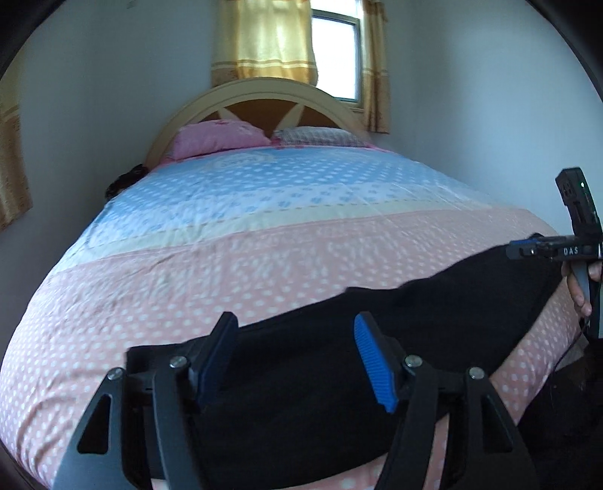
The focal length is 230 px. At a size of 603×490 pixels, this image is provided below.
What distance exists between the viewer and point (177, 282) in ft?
0.95

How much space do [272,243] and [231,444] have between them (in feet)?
0.96

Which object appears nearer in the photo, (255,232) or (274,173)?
(255,232)

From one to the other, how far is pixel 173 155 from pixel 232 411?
1.51m

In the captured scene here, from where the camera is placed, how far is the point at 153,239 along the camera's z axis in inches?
15.32

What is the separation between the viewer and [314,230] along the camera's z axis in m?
0.40

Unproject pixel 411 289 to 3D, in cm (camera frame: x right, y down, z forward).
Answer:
(13.9, 3.7, 24.8)

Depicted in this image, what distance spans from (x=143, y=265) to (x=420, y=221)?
1.764ft

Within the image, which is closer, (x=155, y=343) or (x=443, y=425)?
(x=443, y=425)

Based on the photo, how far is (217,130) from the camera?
1.19 m

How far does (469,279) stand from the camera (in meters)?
0.26

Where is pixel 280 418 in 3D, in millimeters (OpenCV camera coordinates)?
(-11, 121, 144)

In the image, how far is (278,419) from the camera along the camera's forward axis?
0.470ft

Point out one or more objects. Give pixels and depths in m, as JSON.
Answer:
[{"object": "black pants", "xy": [339, 362], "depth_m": 0.184}, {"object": "bed", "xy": [263, 233], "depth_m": 0.395}]

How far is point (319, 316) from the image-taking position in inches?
8.89

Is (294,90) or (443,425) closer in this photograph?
(443,425)

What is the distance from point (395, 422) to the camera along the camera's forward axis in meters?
0.13

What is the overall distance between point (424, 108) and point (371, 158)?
1.49 m
